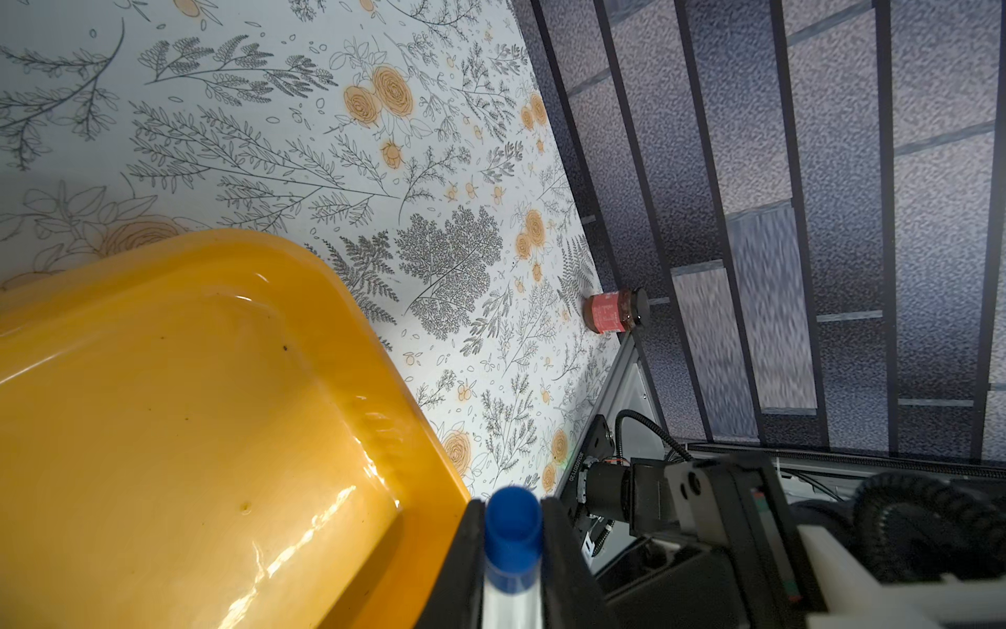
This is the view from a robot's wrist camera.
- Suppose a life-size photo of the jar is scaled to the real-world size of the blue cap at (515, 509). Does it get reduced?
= yes
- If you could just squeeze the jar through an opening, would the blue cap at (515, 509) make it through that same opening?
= yes
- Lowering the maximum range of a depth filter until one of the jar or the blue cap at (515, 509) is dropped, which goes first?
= the jar
